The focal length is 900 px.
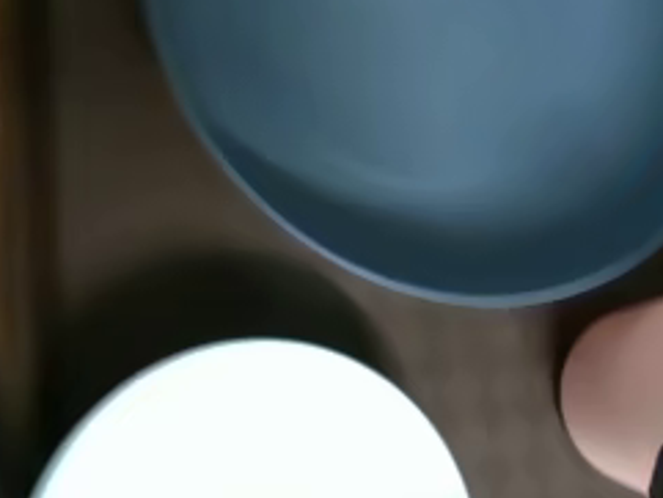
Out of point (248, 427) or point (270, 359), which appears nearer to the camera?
point (270, 359)

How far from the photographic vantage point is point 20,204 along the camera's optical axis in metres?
0.269

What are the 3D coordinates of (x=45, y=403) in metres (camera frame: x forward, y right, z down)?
(0.266, -0.084, 0.045)

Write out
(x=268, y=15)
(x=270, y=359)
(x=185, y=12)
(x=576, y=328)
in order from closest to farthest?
(x=270, y=359) → (x=185, y=12) → (x=268, y=15) → (x=576, y=328)

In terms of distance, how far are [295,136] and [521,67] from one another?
0.090m

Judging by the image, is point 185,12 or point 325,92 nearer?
point 185,12

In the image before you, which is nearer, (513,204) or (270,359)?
(270,359)

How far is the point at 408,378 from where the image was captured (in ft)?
0.982

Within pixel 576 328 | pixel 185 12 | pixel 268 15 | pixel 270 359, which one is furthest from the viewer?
pixel 576 328

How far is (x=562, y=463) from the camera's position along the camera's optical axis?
31.2 centimetres

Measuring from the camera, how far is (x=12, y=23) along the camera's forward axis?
273 millimetres

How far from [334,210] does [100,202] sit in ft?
0.240

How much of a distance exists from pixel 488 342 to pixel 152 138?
0.131m

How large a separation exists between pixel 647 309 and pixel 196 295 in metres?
0.140

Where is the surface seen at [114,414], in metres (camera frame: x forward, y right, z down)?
(0.232, -0.055, 0.042)

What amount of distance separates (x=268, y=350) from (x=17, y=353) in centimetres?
7.9

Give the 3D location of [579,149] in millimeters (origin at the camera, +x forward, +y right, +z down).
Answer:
(315, 87, -35)

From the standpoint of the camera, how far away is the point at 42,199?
271 mm

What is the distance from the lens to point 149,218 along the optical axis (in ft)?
0.918

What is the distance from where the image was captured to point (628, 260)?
26.9 centimetres

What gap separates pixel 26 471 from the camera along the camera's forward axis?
0.262 metres

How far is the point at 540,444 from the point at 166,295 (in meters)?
0.136

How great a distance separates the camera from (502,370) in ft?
1.015
